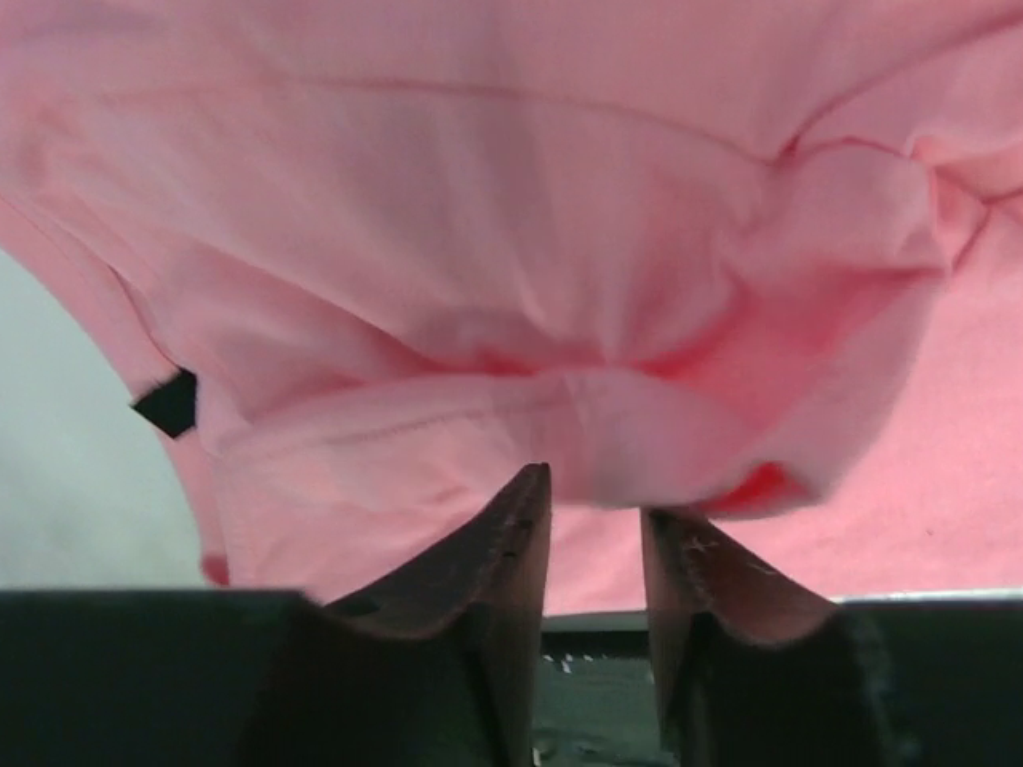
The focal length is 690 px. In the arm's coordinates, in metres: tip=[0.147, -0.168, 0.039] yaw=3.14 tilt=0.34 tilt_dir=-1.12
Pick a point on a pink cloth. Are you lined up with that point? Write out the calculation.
Pink cloth: at (752, 256)
Where the gripper would land: (608, 417)
Gap right in the image ≈ 0.029 m
Gap up in the image ≈ 0.044 m
Image right, in the arm's axes = (cos(yaw), sin(yaw)) = (cos(3.14), sin(3.14)) = (-1.000, 0.002)
Image up, in the arm's axes = (-sin(yaw), cos(yaw)) = (-0.002, -1.000)
Move = gap right · image right + gap up · image up = 0.029 · (-1.000, 0.002) + 0.044 · (-0.002, -1.000) = (-0.029, -0.044) m
New position = tip + move = (0.147, -0.168) + (-0.029, -0.044) = (0.118, -0.212) m
Distance to move = √((-0.029)² + (-0.044)²) = 0.053 m
Lined up (within 0.02 m)? 0.053 ≥ 0.02, so no
